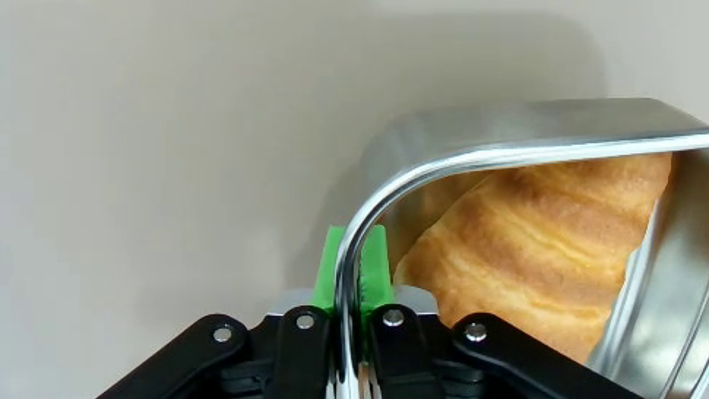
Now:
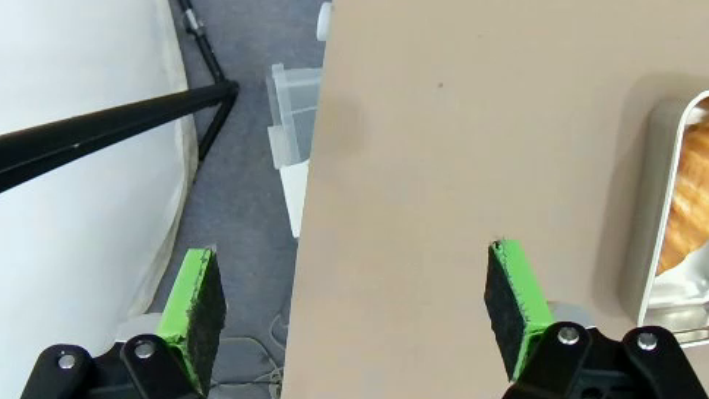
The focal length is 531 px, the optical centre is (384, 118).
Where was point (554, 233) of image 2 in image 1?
[220, 249]
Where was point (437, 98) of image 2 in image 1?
out of view
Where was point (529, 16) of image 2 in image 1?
out of view
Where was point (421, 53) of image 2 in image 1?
out of view
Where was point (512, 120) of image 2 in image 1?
[80, 81]
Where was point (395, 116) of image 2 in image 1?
out of view
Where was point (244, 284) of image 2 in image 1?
hidden
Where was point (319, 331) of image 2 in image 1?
out of view
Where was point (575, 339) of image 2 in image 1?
on the gripper
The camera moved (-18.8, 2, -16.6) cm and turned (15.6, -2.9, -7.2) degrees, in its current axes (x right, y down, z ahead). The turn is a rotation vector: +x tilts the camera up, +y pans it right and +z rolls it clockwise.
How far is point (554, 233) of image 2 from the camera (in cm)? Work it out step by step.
Same point in image 1: (220, 249)
Lens distortion: too large to triangulate
Depth by eye ~ 35.6 cm
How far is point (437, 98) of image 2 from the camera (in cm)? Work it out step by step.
Same point in image 1: out of view, so can't triangulate
Depth by eye ~ 33.9 cm
